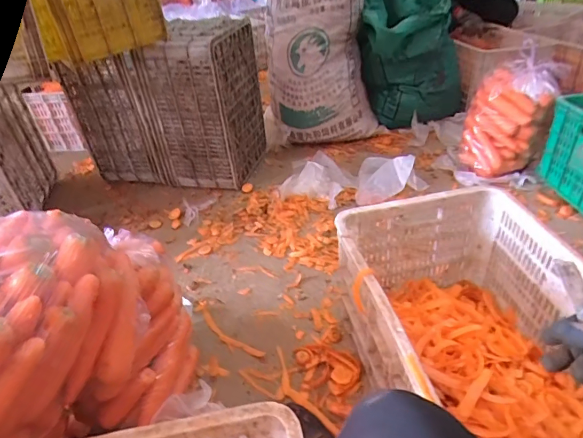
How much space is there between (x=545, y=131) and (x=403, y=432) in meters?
1.278

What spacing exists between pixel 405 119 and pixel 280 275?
100.1 cm

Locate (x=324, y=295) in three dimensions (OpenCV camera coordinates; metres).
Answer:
(0.082, 0.189, 1.028)

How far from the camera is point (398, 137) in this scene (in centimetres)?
168.8

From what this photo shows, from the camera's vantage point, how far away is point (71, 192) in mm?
1491

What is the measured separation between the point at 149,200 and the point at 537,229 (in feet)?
3.940

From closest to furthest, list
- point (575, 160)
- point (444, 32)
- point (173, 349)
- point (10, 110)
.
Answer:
point (173, 349) < point (575, 160) < point (10, 110) < point (444, 32)

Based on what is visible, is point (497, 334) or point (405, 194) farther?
point (405, 194)

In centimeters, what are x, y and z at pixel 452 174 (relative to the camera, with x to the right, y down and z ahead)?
(55.6, -15.2, 144.0)

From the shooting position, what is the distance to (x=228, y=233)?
1.256 metres

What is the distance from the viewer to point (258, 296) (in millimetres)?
1041

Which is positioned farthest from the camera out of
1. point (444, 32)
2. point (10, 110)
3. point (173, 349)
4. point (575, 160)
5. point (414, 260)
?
point (444, 32)

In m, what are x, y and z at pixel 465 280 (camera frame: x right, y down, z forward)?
(0.400, 0.142, 0.957)

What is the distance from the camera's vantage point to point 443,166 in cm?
147.2

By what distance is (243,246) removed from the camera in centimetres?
121.0

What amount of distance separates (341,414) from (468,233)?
0.465 m

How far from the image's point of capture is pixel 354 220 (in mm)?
838

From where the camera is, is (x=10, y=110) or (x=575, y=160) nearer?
(x=575, y=160)

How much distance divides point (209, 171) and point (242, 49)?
413mm

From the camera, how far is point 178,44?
48.60 inches

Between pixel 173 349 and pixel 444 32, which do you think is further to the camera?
pixel 444 32

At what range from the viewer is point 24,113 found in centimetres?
144.7

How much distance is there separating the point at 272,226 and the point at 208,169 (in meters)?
0.340
